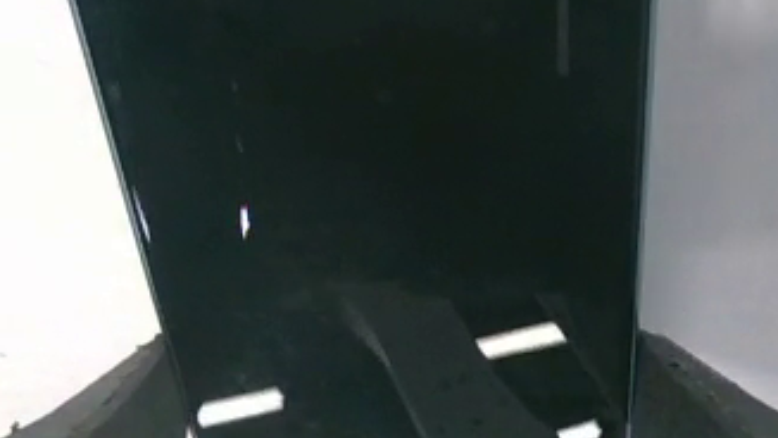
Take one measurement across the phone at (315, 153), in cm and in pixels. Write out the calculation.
True span: about 6.9 cm
Opposite edges: (119, 170), (643, 127)
Span in pixels = sqrt((643 - 119)^2 + (170 - 127)^2) = 526 px
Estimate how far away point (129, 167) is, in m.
0.123
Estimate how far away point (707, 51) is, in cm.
15.0
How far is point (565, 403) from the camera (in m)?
0.138
